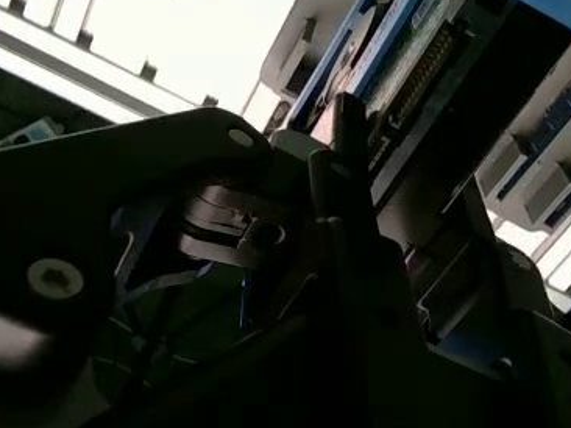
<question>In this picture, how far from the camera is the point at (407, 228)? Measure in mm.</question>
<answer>Estimated at 135 millimeters.</answer>
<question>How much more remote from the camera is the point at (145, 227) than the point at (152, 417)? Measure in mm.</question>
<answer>Something like 31 millimeters.</answer>
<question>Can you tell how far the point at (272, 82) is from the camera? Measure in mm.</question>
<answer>About 356 millimeters from the camera.</answer>
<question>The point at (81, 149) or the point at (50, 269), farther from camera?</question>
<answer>I think the point at (81, 149).</answer>
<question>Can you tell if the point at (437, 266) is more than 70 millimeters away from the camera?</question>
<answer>yes</answer>
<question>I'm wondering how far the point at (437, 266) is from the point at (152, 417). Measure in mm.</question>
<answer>Close to 80 millimeters.</answer>
